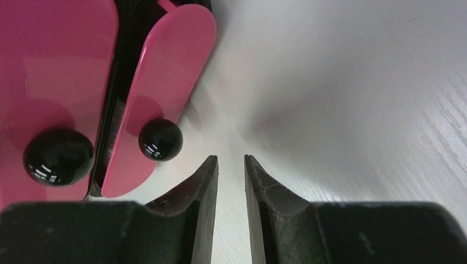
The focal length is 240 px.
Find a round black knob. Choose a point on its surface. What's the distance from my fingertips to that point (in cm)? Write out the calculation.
Where the fingertips would meet: at (229, 159), depth: about 15.0 cm
Round black knob: at (59, 152), depth: about 11.2 cm
Ahead = object depth - fingertip depth = 11.2 - 15.0 = -3.8 cm
Right of the fingertips: about -8.1 cm
Down from the fingertips: about -0.7 cm
Total distance = sqrt(ahead^2 + right^2 + down^2) = sqrt((-3.8)^2 + (-8.1)^2 + (-0.7)^2) = 9.0 cm
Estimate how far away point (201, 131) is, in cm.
19.1
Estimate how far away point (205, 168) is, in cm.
11.6
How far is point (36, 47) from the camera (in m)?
0.091
